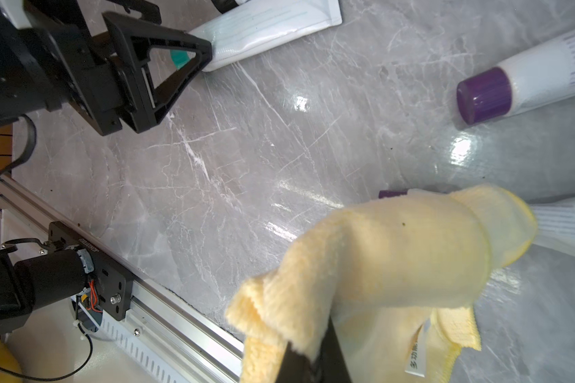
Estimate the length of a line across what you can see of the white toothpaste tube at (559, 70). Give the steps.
Actual span ≈ 3.1 cm
Endpoints: (547, 41), (570, 96)
Span in the image = √((570 − 547)² + (96 − 41)²) = 60 px
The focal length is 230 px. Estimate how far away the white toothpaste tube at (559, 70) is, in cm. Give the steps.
Depth = focal length × actual span ÷ span in the image = 230 × 3.1 ÷ 60 = 11.9 cm
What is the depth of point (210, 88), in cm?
24.0
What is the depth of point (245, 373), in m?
0.078
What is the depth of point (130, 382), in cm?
33.1
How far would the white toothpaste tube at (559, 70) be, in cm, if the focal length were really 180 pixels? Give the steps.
Depth = focal length × actual span ÷ span in the image = 180 × 3.1 ÷ 60 = 9.3 cm
